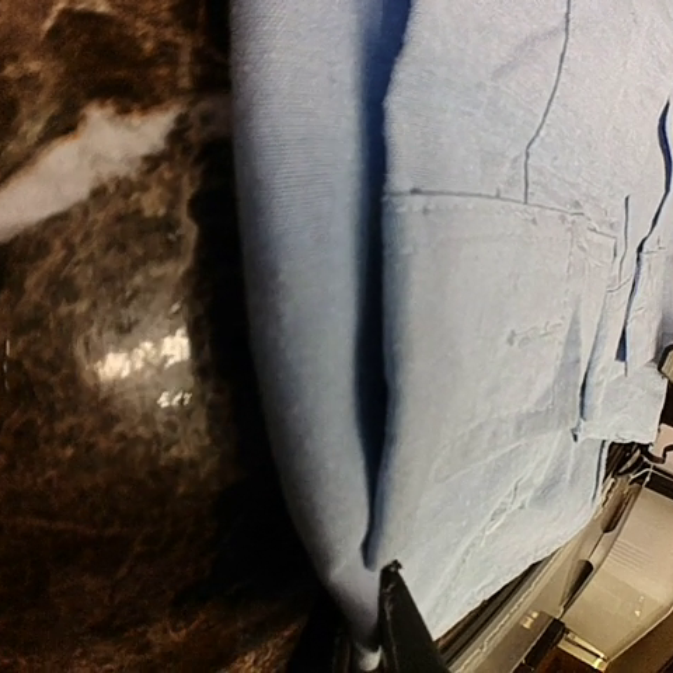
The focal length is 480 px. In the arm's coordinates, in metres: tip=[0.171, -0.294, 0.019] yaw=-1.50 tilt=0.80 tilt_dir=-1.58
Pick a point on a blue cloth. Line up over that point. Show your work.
Blue cloth: at (457, 164)
Going straight down, the gripper lands at: (340, 574)
Offset right in the image ~ 0.031 m
Offset up in the image ~ 0.080 m
Image right, in the arm's axes = (cos(yaw), sin(yaw)) = (cos(-1.50), sin(-1.50)) = (0.071, -0.997)
Image up, in the arm's axes = (-sin(yaw), cos(yaw)) = (0.997, 0.071)
Move = offset right * image right + offset up * image up = 0.031 * (0.071, -0.997) + 0.080 * (0.997, 0.071) = (0.082, -0.025) m
New position = tip + move = (0.171, -0.294) + (0.082, -0.025) = (0.253, -0.319) m
Distance to move = sqrt(0.082**2 + (-0.025)**2) = 0.086 m
Lined up already (within 0.02 m)? 0.086 >= 0.02, so no
